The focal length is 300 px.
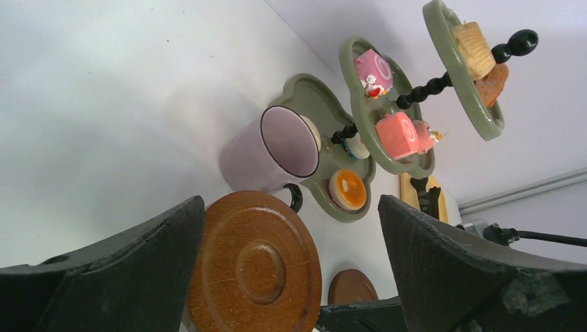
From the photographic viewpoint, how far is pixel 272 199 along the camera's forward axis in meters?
0.217

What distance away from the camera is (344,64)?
1.285ft

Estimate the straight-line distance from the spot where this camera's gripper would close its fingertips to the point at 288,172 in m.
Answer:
0.156

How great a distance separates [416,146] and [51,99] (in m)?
0.395

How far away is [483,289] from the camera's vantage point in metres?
0.069

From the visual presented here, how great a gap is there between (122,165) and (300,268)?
19.0 cm

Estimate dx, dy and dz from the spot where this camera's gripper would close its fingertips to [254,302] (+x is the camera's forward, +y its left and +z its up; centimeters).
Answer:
(3.2, 2.3, -6.6)

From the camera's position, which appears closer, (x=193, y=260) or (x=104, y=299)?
(x=104, y=299)

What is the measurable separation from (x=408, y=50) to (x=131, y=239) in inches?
26.27

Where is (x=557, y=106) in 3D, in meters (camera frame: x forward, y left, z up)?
(0.667, -0.595, 0.136)

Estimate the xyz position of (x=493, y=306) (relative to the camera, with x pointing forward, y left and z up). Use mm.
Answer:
(65, -44, -31)

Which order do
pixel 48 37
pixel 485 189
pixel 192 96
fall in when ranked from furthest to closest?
1. pixel 485 189
2. pixel 192 96
3. pixel 48 37

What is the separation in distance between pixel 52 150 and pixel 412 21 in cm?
61.2

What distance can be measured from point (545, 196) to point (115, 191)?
41.48 inches

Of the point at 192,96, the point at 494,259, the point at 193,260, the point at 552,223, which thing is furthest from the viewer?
the point at 552,223

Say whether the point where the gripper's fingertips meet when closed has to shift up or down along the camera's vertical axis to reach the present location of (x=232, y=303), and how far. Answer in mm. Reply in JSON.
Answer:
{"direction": "down", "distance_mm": 60}

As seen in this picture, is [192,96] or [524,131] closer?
[192,96]

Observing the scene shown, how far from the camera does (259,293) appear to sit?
0.616ft

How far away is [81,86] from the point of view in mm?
276

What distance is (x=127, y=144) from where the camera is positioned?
0.939 feet

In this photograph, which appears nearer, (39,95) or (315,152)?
(39,95)

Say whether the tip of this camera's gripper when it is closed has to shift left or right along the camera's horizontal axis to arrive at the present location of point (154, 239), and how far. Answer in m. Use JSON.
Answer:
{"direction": "left", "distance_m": 0.044}

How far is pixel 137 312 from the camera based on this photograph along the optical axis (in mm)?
85

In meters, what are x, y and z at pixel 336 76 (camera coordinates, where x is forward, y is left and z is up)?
(0.693, -0.096, 0.211)

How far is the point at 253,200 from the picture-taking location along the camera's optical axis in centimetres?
20.6

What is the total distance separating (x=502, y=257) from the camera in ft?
0.235

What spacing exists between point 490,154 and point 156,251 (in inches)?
36.16
